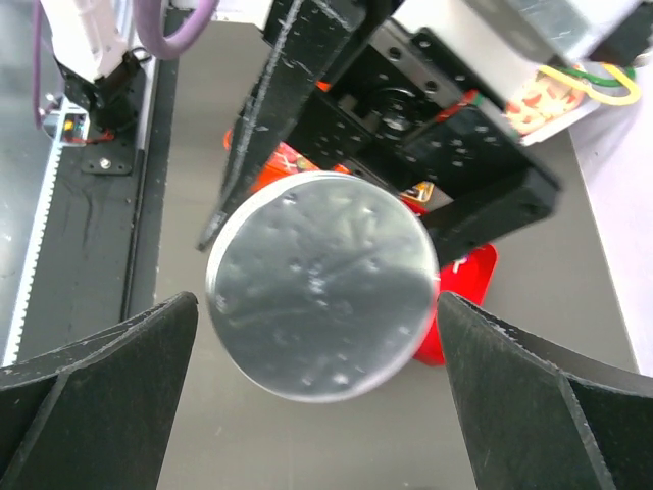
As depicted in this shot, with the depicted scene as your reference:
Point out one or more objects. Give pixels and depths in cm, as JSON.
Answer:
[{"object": "lid", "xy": [321, 286], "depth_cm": 14.3}]

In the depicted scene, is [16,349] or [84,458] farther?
[16,349]

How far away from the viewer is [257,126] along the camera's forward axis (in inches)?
6.47

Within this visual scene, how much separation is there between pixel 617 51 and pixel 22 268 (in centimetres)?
64.1

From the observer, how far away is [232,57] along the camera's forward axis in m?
0.690

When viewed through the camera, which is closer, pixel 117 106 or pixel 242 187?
pixel 242 187

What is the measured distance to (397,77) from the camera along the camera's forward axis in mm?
175

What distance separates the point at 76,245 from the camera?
0.542m

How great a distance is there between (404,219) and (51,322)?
53.4cm

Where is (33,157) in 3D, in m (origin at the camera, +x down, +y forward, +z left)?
(-0.133, 0.578, 0.429)

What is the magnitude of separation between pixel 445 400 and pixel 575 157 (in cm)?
50.0

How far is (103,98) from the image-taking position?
0.509 m

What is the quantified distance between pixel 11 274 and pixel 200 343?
264mm

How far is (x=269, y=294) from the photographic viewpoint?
13.9 cm

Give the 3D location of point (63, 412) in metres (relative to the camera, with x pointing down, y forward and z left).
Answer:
(0.030, 0.071, 0.047)

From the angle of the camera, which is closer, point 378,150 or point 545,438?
point 545,438

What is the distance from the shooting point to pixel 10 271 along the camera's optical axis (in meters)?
0.520

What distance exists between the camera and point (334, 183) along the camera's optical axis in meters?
0.137
